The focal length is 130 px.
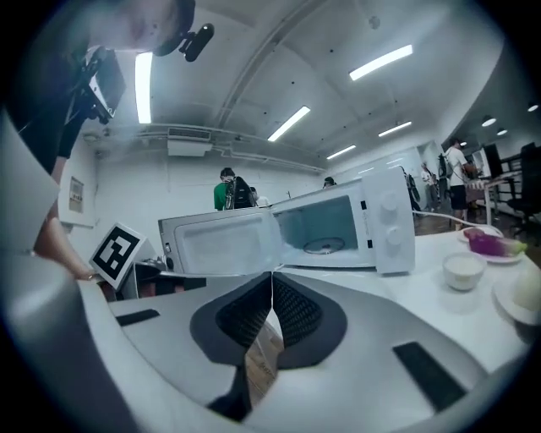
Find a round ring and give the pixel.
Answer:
(323, 246)

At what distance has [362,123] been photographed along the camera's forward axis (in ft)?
10.898

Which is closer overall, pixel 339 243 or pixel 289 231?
pixel 339 243

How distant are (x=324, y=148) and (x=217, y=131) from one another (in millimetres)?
4081

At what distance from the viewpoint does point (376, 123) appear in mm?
3117

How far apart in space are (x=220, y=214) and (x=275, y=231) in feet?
0.725

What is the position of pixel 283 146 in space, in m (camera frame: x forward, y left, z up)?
(4.065, -0.354, 2.214)

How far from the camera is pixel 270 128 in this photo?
10.523 ft

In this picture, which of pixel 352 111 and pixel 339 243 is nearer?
pixel 339 243

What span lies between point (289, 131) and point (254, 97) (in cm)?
161.1

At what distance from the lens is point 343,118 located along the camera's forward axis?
3047 millimetres

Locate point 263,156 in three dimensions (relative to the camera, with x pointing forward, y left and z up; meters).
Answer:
(3.524, 0.287, 1.617)

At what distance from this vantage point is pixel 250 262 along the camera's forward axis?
1.279 feet

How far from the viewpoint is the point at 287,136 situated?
12.160 ft

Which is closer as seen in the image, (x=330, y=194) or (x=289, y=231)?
(x=330, y=194)

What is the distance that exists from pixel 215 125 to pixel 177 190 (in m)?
1.732

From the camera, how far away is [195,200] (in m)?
2.646

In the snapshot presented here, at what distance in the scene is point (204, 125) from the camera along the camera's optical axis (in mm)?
2412
